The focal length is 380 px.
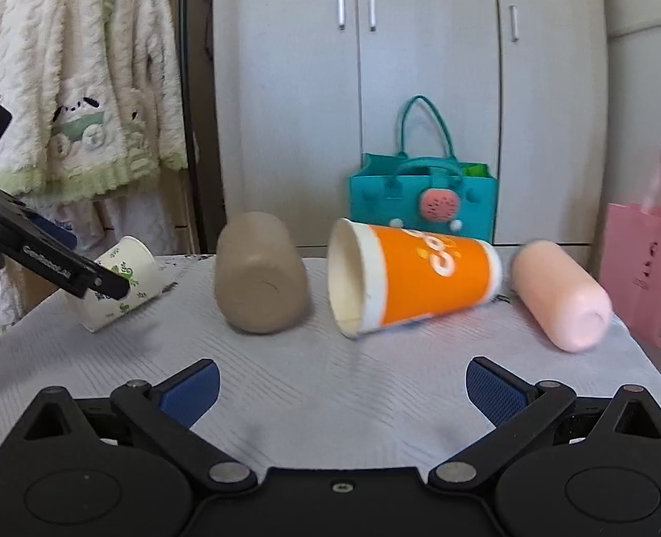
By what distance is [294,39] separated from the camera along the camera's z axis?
2.623ft

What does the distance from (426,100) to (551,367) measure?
0.709 metres

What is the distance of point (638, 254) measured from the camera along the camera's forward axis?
2.177 ft

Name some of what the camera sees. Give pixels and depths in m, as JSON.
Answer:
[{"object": "grey patterned tablecloth", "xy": [336, 359], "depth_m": 0.275}, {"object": "teal bag", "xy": [421, 204], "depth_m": 0.717}, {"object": "pink cup", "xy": [562, 300], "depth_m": 0.253}, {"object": "orange paper cup", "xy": [413, 276], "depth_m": 0.278}, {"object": "tan cup", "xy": [259, 274], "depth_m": 0.279}, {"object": "pink bag", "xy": [656, 271], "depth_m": 0.594}]

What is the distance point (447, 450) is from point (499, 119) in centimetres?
89.7

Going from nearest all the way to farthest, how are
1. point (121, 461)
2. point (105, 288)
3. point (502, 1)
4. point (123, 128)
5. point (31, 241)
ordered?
point (121, 461) → point (31, 241) → point (105, 288) → point (123, 128) → point (502, 1)

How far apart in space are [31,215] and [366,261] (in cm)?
28.4

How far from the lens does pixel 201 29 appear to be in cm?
102.1

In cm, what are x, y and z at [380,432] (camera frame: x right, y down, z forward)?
(2.8, 9.4, 20.5)

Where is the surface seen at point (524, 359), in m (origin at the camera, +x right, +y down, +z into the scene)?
(0.148, 0.069, 0.262)

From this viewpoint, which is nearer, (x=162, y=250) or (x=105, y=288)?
(x=105, y=288)

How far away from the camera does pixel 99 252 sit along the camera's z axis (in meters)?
1.199

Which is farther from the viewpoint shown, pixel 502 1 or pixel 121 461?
pixel 502 1

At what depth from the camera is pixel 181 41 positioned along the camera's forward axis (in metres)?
0.616

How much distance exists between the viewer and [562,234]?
3.190ft

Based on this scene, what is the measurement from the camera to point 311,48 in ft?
2.648

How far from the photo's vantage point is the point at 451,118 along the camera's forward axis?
33.91 inches

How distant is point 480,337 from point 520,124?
0.799m
